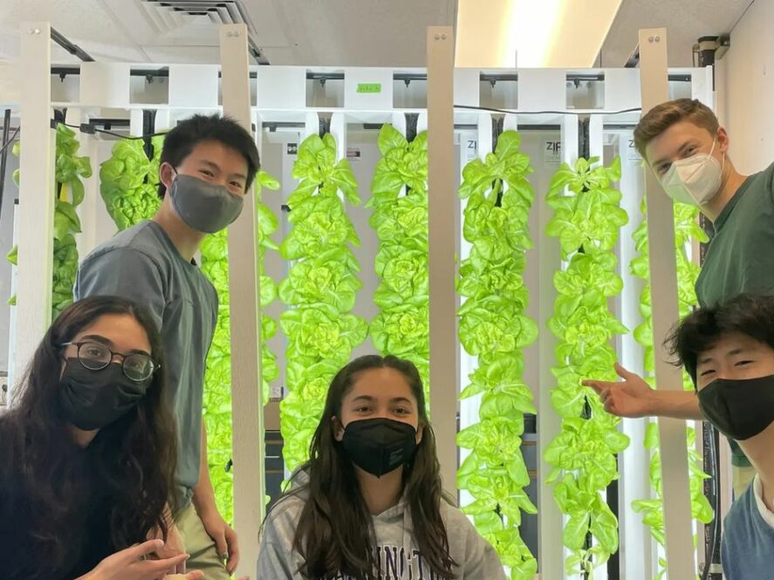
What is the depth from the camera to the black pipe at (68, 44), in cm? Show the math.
Opposite edges: (50, 29), (94, 61)
Physical size parallel to the image plane: about 16.9 cm
Size in pixels = sqrt((94 - 50)^2 + (61 - 29)^2) = 54 px
Focal length: about 810 px
Depth = focal length * physical size / size in pixels = 810 * 16.9 / 54 = 253.5 cm
